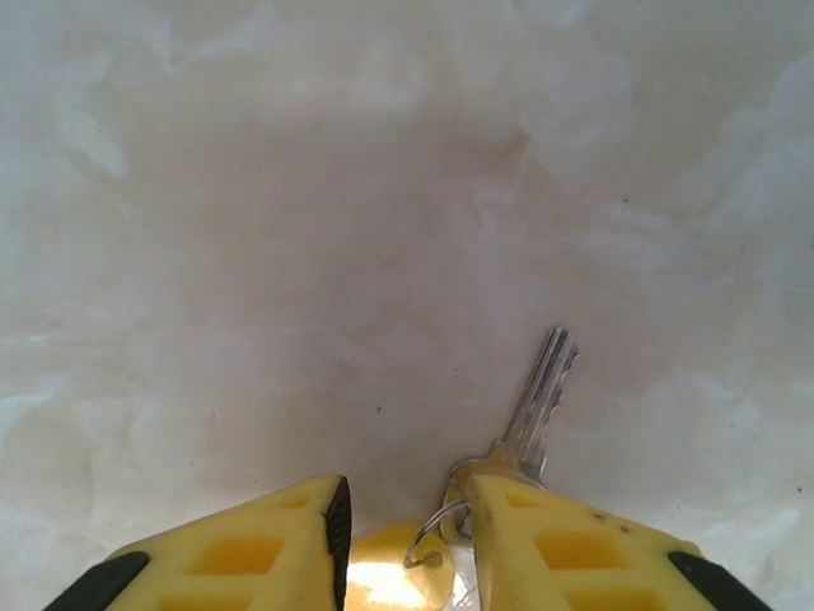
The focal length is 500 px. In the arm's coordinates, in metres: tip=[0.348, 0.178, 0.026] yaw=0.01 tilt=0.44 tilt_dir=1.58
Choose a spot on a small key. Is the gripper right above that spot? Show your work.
Small key: pixel (518, 455)
Where the gripper would land: (409, 472)
Gap right in the picture: about 0.024 m
Gap up in the picture: about 0.004 m
Picture right, in the arm's axes = (cos(yaw), sin(yaw)) = (cos(0.01), sin(0.01)) = (1.000, 0.010)
Picture up, in the arm's axes = (-sin(yaw), cos(yaw)) = (-0.010, 1.000)
Move = gap right * picture right + gap up * picture up = 0.024 * (1.000, 0.010) + 0.004 * (-0.010, 1.000) = (0.024, 0.004) m
Goal = tip + move = (0.348, 0.178) + (0.024, 0.004) = (0.372, 0.182) m
Length of the move = sqrt(0.024^2 + 0.004^2) = 0.024 m
Lined up (within 0.02 m)? 0.024 >= 0.02, so no
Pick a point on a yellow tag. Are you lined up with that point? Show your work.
Yellow tag: pixel (379, 582)
Where the gripper would land: (409, 472)
Gap right in the picture: about -0.006 m
Gap up in the picture: about -0.024 m
Picture right, in the arm's axes = (cos(yaw), sin(yaw)) = (cos(0.01), sin(0.01)) = (1.000, 0.010)
Picture up, in the arm's axes = (-sin(yaw), cos(yaw)) = (-0.010, 1.000)
Move = gap right * picture right + gap up * picture up = -0.006 * (1.000, 0.010) + (-0.024) * (-0.010, 1.000) = (-0.006, -0.024) m
Goal = tip + move = (0.348, 0.178) + (-0.006, -0.024) = (0.342, 0.154) m
Length of the move = sqrt((-0.006)^2 + (-0.024)^2) = 0.025 m
Lined up (within 0.02 m)? 0.025 >= 0.02, so no
